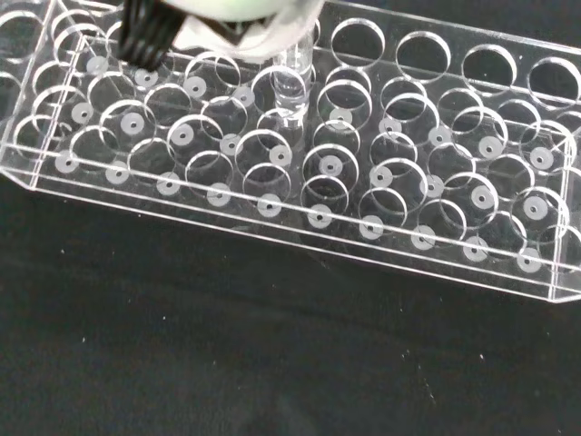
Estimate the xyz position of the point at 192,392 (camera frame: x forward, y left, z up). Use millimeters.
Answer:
(239, 43, -75)

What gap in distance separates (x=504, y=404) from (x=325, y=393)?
0.077 m

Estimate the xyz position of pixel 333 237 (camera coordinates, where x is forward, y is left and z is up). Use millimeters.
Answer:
(255, -19, -9)

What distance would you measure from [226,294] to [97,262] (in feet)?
0.197

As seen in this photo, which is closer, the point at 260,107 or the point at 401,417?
the point at 401,417

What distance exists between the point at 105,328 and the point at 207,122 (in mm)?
105

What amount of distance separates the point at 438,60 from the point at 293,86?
79mm

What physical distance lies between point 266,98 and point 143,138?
2.40 inches

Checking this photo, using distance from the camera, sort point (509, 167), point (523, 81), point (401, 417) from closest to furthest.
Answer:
point (523, 81)
point (401, 417)
point (509, 167)

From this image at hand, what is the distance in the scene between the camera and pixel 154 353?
0.243 m

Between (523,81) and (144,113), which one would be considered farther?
(144,113)

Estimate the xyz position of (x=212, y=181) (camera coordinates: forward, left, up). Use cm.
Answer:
(25.9, 3.8, 1.8)

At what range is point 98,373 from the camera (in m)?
0.240

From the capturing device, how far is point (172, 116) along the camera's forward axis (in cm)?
26.5

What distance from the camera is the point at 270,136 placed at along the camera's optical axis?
0.863 ft

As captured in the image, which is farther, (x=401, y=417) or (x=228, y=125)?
(x=228, y=125)

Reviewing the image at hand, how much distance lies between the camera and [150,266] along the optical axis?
0.252 meters

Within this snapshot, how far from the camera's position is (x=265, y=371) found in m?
0.242

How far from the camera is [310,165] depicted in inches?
10.27

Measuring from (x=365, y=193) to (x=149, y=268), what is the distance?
10.5 cm

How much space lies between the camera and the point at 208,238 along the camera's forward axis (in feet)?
0.837

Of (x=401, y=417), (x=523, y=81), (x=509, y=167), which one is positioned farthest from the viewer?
(x=509, y=167)

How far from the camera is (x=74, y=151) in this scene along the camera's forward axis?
259mm
